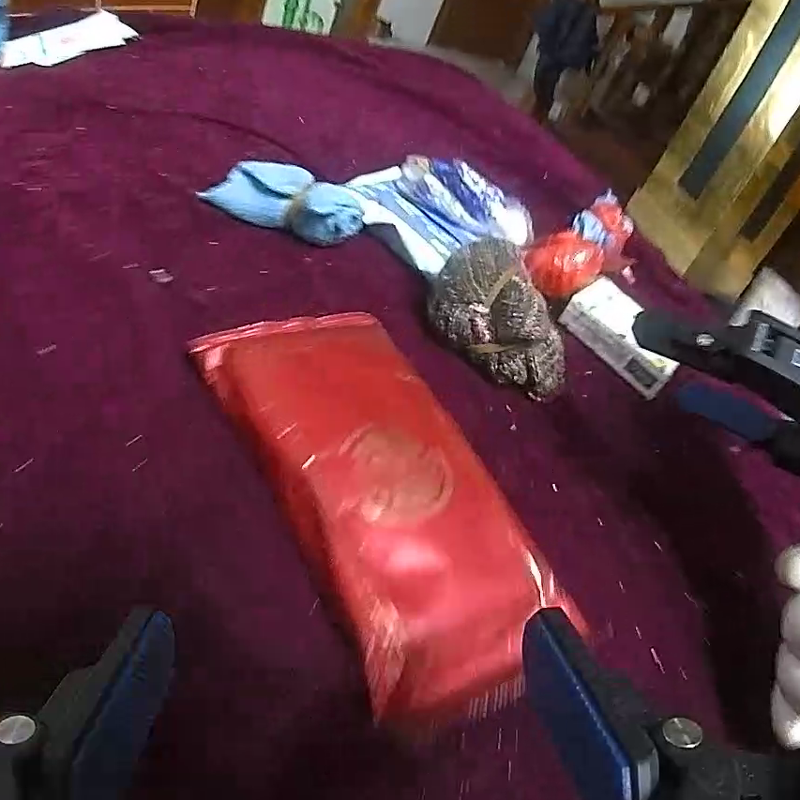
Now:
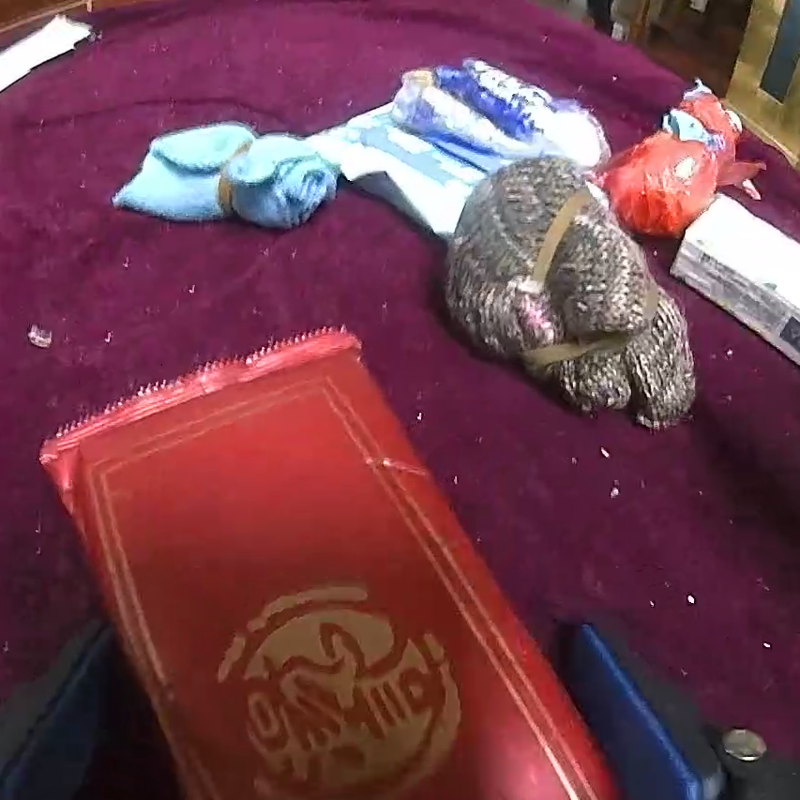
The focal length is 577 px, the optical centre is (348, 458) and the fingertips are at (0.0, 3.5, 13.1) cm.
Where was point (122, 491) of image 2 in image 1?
[261, 369]
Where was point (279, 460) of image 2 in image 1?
[354, 369]
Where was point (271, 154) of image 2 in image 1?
[330, 196]
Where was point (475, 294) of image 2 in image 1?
[448, 308]
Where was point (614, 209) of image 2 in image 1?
[530, 276]
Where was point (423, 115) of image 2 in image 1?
[421, 191]
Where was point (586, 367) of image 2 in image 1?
[504, 357]
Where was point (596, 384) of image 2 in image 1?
[509, 367]
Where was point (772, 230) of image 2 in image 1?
[633, 303]
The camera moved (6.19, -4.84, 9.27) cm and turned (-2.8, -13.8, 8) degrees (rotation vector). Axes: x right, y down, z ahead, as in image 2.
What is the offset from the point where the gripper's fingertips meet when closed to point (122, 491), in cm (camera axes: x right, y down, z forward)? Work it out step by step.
Match in image 1: (261, 369)
Lens distortion: small
Corrected for the turn = (261, 369) rotated by (2.8, 13.8, -8) degrees = (387, 344)
Parallax in x = 387 - 122 = 265 px
Pixels from centre = 387 - 348 = 39 px
Depth = (focal length · move right - pixels from centre · move ahead) / parallax = (577 · 6.19 - 39 · 9.27) / 265 = (3571.63 - 361.53) / 265 = 3210.1 / 265 = 12.1 cm
Right of the camera ≈ -5.0 cm
Down from the camera ≈ 0.7 cm
Offset = (right, down, depth) - fingertips = (-5.0, 0.7, 12.1) - (0.0, 3.5, 13.1) = (-5.0, -2.8, -1.0) cm
Is that point where the fingertips would close? no
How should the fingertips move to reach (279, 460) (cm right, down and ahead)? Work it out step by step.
Match in image 1: (354, 369)
Lens distortion: small
Corrected for the turn = (354, 369) rotated by (2.8, 13.8, -8) degrees = (481, 327)
Parallax in x = 481 - 279 = 202 px
Pixels from centre = 481 - 348 = 133 px
Depth = (focal length · move right - pixels from centre · move ahead) / parallax = (577 · 6.19 - 133 · 9.27) / 202 = (3571.63 - 1232.91) / 202 = 2338.72 / 202 = 11.6 cm
Right of the camera = (x - centre x) · depth / focal length = (279 - 348) · 11.6 / 577 = -1.4 cm
Down from the camera = (y - centre y) · depth / focal length = (460 - 458) · 11.6 / 577 = 0.0 cm
Offset = (right, down, depth) - fingertips = (-1.4, 0.0, 11.6) - (0.0, 3.5, 13.1) = (-1.4, -3.5, -1.5) cm
Is that point where the fingertips would close? no
